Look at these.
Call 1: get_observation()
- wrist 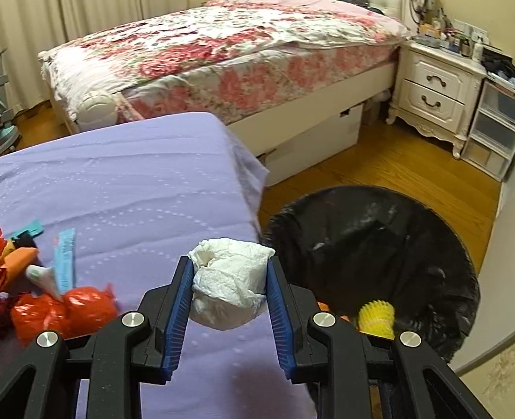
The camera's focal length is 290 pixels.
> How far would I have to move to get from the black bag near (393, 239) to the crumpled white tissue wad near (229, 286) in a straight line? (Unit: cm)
~33.8 centimeters.
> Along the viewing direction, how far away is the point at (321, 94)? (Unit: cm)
~106.0 centimeters.
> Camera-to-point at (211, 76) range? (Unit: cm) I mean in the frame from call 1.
~67.9 centimeters.
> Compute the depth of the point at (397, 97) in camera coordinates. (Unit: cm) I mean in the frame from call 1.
~149.9 centimeters.
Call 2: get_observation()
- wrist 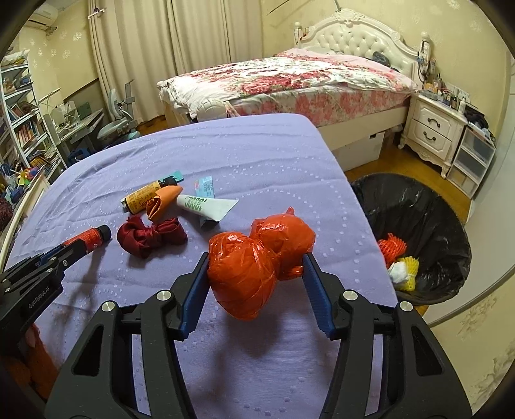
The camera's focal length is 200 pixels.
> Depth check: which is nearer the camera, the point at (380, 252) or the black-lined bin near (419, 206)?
The point at (380, 252).
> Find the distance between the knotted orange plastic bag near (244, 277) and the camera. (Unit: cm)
~9.5 centimeters.
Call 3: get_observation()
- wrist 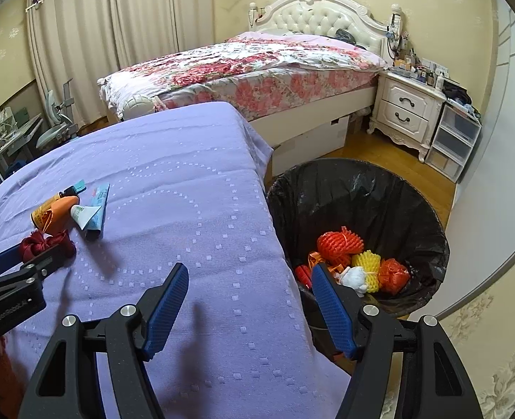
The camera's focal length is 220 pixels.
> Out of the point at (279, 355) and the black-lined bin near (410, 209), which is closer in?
The point at (279, 355).
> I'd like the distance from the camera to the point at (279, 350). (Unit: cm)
~10.2 centimeters.
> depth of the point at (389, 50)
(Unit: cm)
~123.1 centimeters.
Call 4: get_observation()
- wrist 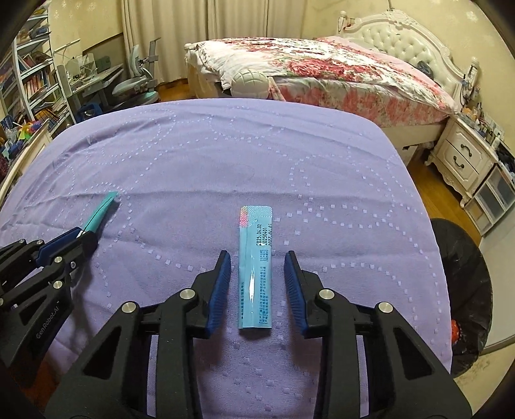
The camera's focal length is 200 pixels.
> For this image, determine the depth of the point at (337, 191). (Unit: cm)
~16.0 centimeters.
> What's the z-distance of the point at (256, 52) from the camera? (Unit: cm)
~53.9 centimeters.
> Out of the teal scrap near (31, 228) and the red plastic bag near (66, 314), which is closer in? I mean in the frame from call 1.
The red plastic bag.
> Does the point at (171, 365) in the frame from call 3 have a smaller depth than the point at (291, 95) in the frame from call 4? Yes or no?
Yes.
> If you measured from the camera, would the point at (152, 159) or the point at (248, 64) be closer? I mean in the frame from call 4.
The point at (152, 159).
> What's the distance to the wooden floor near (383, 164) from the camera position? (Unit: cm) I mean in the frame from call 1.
~135.6 centimeters.
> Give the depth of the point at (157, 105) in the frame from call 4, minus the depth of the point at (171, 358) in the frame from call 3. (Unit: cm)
18.3 centimeters.
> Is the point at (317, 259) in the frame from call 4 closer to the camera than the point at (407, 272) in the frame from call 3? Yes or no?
Yes.
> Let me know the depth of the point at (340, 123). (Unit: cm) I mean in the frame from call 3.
~124.3 centimeters.
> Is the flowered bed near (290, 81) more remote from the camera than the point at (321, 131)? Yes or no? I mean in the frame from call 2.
No.
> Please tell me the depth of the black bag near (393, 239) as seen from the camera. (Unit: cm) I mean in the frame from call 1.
~37.4 centimeters.
